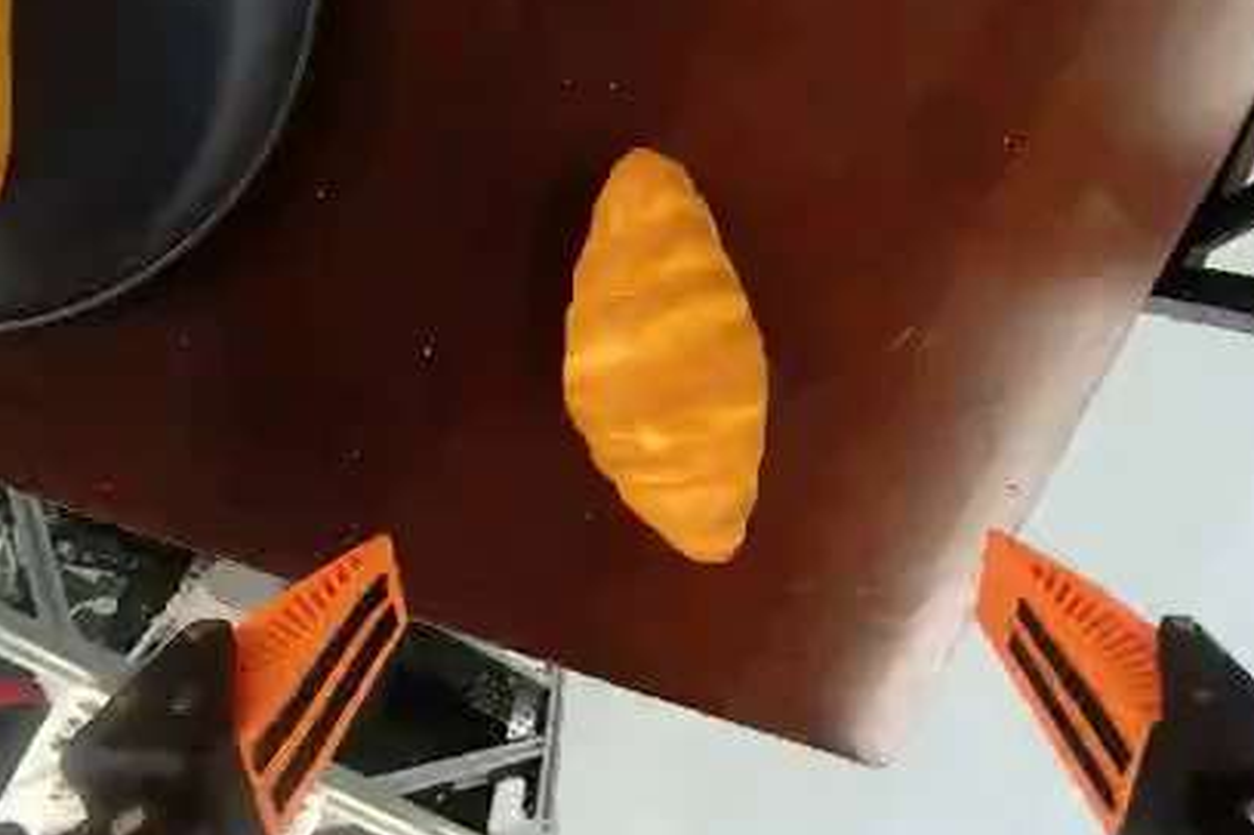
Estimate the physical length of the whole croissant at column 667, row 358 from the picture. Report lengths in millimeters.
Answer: 123 mm
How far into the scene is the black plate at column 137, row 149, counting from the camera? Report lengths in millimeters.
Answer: 237 mm
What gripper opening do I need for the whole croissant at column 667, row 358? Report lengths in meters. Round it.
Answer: 0.07 m
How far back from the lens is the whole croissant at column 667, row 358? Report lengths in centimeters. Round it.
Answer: 23 cm
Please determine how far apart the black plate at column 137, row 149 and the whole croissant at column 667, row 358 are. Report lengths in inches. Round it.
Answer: 7 in
